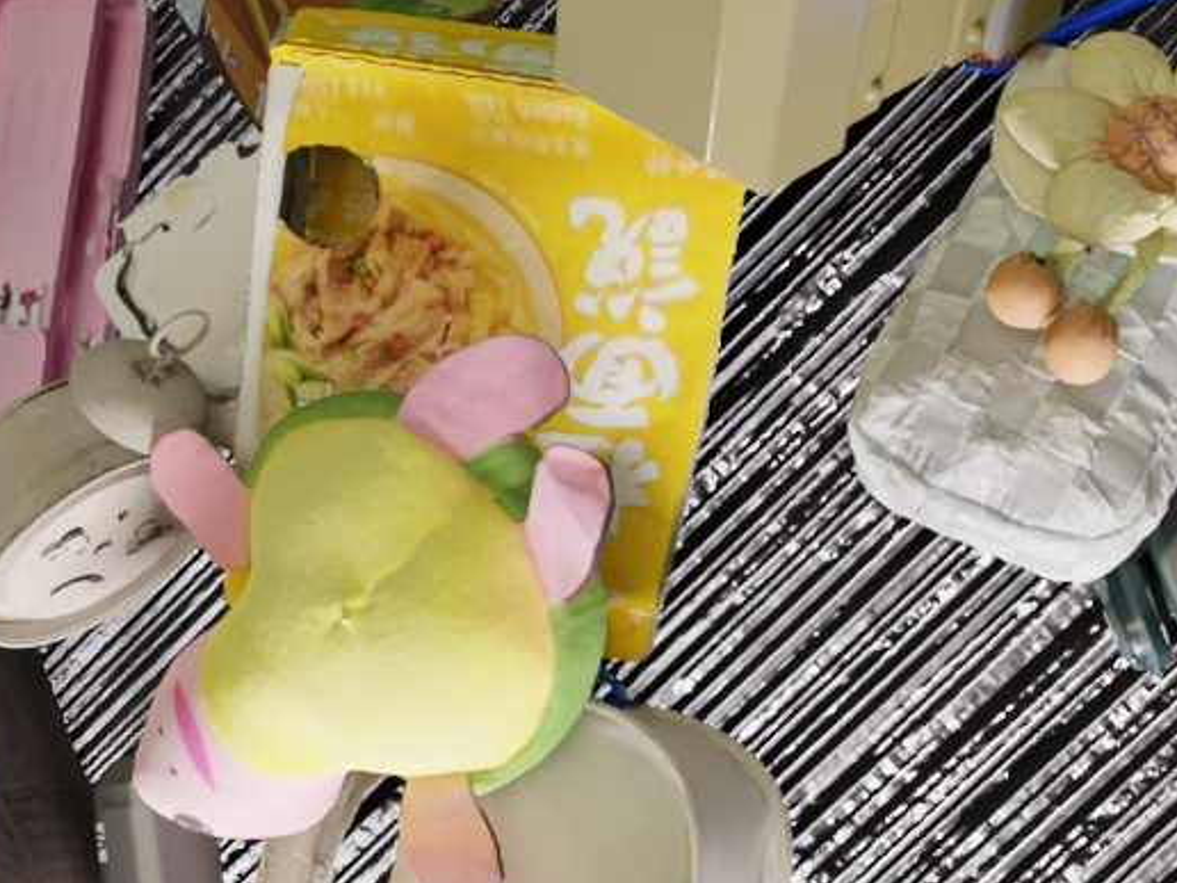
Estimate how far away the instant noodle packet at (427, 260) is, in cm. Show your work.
Endpoints: (300, 13), (641, 654)
Actual size ~ 25.5 cm
Size in pixels = sqrt((641 - 300)**2 + (654 - 13)**2) = 726 px
Focal length ~ 2090 px
Depth = focal length * actual size / size in pixels = 2090 * 25.5 / 726 = 73.4 cm
